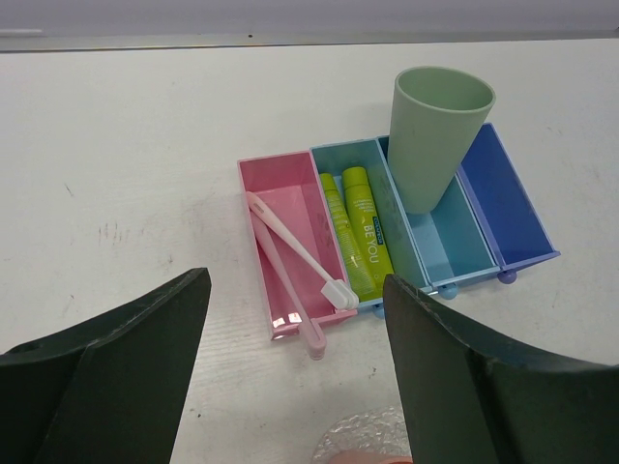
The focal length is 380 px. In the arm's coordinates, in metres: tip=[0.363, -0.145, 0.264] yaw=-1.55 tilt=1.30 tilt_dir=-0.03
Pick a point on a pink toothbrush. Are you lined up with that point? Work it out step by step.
Pink toothbrush: at (310, 331)
Where the gripper would land if lowered straight down: (259, 351)
Offset right in the picture ≈ 0.034 m
Offset up in the picture ≈ 0.007 m
Picture right, in the arm's axes = (cos(yaw), sin(yaw)) = (cos(-1.55), sin(-1.55)) = (0.021, -1.000)
Picture up, in the arm's axes = (-sin(yaw), cos(yaw)) = (1.000, 0.021)
Move = offset right × picture right + offset up × picture up = 0.034 × (0.021, -1.000) + 0.007 × (1.000, 0.021) = (0.008, -0.034) m
Goal = tip + move = (0.363, -0.145) + (0.008, -0.034) = (0.371, -0.179) m
Distance to move = √(0.008² + (-0.034)²) = 0.035 m
Lined up (within 0.02 m)? 0.035 ≥ 0.02, so no
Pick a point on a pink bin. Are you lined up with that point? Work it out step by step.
Pink bin: at (284, 179)
Where the gripper would land if lowered straight down: (259, 351)
Offset right in the picture ≈ 0.014 m
Offset up in the picture ≈ 0.178 m
Picture right, in the arm's axes = (cos(yaw), sin(yaw)) = (cos(-1.55), sin(-1.55)) = (0.021, -1.000)
Picture up, in the arm's axes = (-sin(yaw), cos(yaw)) = (1.000, 0.021)
Move = offset right × picture right + offset up × picture up = 0.014 × (0.021, -1.000) + 0.178 × (1.000, 0.021) = (0.178, -0.010) m
Goal = tip + move = (0.363, -0.145) + (0.178, -0.010) = (0.541, -0.155) m
Distance to move = √(0.178² + (-0.010)²) = 0.178 m
Lined up (within 0.02 m)? 0.178 ≥ 0.02, so no
